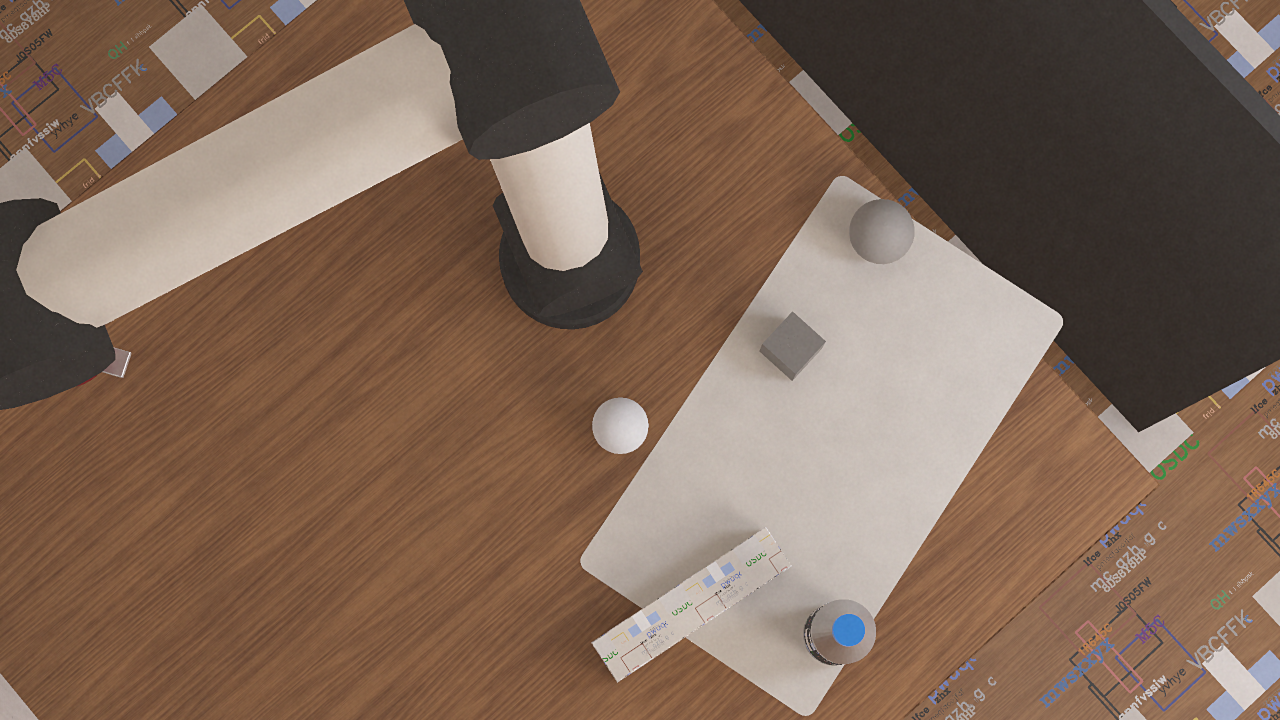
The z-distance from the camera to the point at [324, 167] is 5 feet.
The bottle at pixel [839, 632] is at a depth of 6 feet.
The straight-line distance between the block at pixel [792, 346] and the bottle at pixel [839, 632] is 1 foot.
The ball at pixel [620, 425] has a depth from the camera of 7 feet.
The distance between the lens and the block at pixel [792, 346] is 7 feet.
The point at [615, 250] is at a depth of 7 feet.
